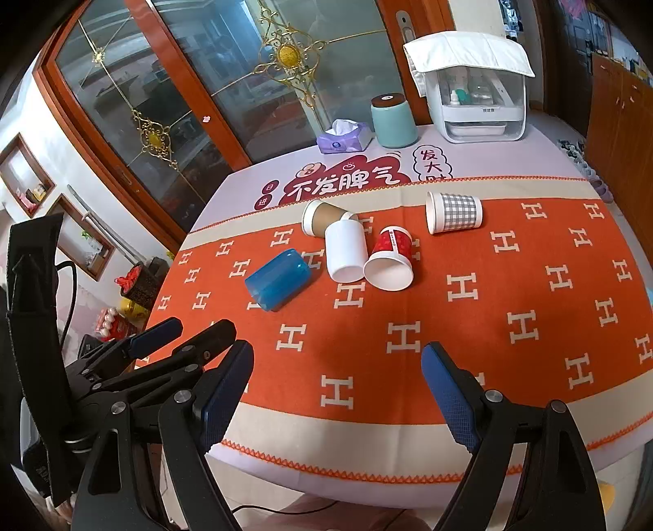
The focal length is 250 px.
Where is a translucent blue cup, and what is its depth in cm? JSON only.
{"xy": [284, 275], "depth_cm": 40.6}
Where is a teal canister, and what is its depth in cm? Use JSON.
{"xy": [395, 128], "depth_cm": 54.5}
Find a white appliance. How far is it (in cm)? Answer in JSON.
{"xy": [468, 94], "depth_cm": 41.9}
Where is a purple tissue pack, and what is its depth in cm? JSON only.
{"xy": [354, 137], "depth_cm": 60.8}
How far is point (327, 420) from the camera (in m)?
0.30
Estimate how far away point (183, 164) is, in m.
0.91
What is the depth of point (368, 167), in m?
0.59
